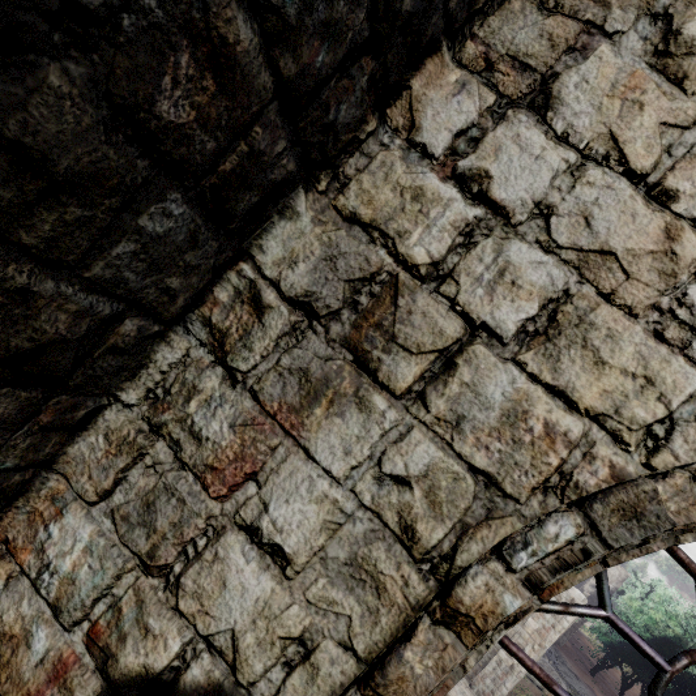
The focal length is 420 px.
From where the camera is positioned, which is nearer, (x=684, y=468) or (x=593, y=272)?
(x=684, y=468)

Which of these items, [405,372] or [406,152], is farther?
[406,152]

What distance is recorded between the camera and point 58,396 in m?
1.45

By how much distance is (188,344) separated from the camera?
1.79 meters

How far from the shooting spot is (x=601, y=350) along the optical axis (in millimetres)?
1640

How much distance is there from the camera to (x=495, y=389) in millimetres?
1646

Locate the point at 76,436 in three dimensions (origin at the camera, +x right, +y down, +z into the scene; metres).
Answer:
(-1.17, 0.38, 1.70)

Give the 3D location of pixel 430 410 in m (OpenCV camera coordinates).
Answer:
(0.32, 0.25, 1.65)

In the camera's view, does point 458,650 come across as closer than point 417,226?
Yes

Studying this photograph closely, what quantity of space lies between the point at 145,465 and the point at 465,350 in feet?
4.65

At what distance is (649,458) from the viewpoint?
1.56 metres

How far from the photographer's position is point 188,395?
175cm

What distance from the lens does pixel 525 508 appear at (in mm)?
1560

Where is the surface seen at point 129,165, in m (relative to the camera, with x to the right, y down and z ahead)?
(-0.56, -0.47, 1.07)

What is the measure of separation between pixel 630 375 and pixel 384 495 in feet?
3.33

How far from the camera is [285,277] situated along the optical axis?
71.0 inches

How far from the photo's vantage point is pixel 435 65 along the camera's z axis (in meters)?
1.89

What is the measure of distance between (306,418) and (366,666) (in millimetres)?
954

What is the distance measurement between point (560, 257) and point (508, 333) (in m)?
0.36

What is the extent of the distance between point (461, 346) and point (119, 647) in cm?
185

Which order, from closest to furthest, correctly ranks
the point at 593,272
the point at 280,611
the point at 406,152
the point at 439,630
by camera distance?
the point at 439,630
the point at 280,611
the point at 593,272
the point at 406,152

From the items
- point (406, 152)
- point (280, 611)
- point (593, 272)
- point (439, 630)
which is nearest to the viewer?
point (439, 630)

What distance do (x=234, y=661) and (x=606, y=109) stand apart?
2.65 metres
